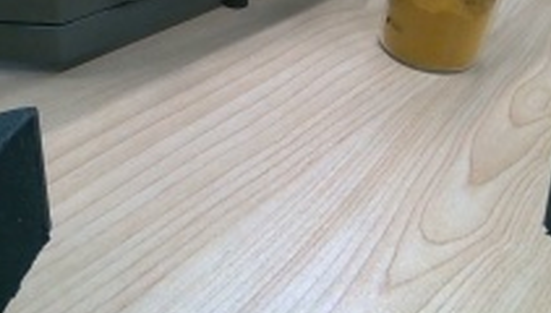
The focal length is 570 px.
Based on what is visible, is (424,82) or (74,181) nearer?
(74,181)

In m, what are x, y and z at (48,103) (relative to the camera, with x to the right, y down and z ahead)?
(-0.103, -0.024, 0.248)

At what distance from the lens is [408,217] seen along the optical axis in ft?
0.733

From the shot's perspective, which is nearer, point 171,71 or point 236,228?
point 236,228

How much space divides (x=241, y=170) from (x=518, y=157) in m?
0.127

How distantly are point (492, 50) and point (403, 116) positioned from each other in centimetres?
10.2

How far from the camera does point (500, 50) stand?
34.1 cm

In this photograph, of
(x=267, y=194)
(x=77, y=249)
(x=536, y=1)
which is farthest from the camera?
(x=536, y=1)

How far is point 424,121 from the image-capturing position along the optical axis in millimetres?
275

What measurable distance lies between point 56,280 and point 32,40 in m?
0.137

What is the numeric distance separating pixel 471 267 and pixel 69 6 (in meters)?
0.207

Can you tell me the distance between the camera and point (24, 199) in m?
0.085

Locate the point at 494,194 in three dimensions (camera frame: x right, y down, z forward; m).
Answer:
(0.089, 0.015, 0.241)

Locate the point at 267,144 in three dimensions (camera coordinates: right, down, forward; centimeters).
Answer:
(-0.4, -0.6, 24.6)

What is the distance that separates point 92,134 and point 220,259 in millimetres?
83

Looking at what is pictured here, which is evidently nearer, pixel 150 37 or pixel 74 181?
pixel 74 181

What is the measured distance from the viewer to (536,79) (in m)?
0.320

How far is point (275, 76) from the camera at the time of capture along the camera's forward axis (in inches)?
11.38

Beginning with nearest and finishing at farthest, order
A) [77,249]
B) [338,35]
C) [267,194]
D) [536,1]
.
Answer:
1. [77,249]
2. [267,194]
3. [338,35]
4. [536,1]

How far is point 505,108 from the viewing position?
0.292 metres

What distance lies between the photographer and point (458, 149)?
0.262 m

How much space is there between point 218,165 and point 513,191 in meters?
0.122

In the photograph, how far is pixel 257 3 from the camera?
13.97 inches
